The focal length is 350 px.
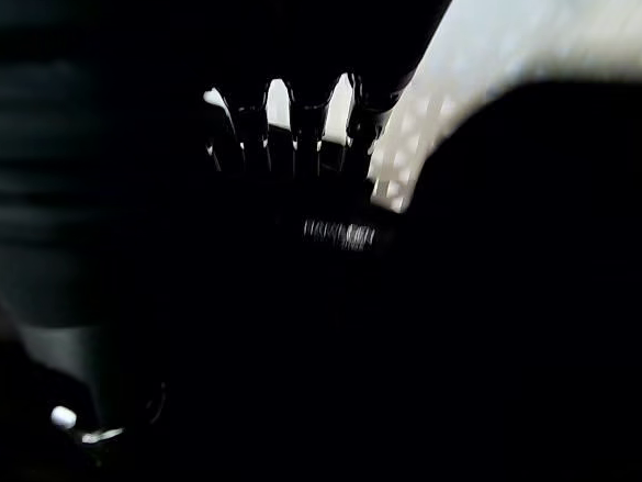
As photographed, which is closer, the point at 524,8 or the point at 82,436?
the point at 82,436

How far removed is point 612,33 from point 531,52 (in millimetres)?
26

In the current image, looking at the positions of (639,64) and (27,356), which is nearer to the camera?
(27,356)

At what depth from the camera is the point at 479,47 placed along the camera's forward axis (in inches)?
5.78

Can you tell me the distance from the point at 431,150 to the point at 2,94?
0.154m

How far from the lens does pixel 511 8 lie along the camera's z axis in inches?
5.43

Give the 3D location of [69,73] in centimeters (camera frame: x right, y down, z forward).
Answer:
(-2.8, -1.9, 3.8)

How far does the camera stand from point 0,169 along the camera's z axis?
40 millimetres

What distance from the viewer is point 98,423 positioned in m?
0.059

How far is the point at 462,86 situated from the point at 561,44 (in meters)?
0.035

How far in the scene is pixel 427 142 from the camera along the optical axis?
0.162 m

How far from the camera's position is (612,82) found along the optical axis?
14.1 cm

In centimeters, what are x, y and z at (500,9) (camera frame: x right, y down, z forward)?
(6.6, -8.6, 13.9)

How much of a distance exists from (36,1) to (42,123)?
13 mm

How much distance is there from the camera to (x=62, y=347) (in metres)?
0.053

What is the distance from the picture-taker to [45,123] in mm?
39

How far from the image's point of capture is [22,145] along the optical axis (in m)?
0.040

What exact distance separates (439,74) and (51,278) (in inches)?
6.15

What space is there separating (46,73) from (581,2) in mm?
167

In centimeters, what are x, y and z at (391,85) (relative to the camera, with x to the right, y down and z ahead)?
(1.4, -3.3, 7.6)
